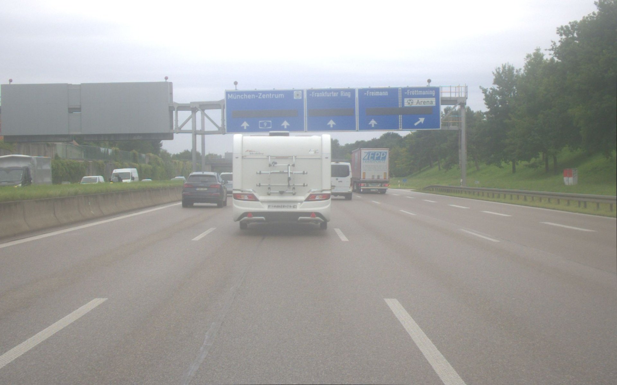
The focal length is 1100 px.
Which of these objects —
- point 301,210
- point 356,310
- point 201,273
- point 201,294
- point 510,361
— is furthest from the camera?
point 301,210

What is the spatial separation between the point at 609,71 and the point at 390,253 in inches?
2012

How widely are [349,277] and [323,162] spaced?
31.6 ft

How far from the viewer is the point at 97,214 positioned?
3536 cm

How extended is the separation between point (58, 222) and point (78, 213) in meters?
3.17

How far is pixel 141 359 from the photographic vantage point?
9113 millimetres

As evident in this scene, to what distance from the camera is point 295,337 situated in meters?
10.4

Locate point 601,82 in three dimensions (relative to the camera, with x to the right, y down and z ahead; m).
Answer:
(19.31, -6.89, 72.04)

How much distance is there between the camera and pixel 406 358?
9179mm

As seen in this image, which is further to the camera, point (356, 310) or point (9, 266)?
point (9, 266)

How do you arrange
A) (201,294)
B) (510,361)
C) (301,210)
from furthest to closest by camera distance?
(301,210)
(201,294)
(510,361)

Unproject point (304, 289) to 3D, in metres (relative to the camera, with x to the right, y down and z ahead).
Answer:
(-0.02, 1.34, 14.76)

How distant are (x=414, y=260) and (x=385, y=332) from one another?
911cm

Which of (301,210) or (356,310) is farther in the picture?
(301,210)

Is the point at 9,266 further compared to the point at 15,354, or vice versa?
the point at 9,266

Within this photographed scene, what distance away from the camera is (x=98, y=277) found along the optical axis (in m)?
16.1

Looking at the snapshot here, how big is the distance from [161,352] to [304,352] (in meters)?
1.27

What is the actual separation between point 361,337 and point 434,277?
6361 millimetres

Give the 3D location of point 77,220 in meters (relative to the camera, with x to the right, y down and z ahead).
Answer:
(-6.67, 0.93, 32.01)

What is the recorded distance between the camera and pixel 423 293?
1439 centimetres

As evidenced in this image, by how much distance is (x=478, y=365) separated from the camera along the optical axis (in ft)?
29.4

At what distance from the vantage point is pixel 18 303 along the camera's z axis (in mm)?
12935

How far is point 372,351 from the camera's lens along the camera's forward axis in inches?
377
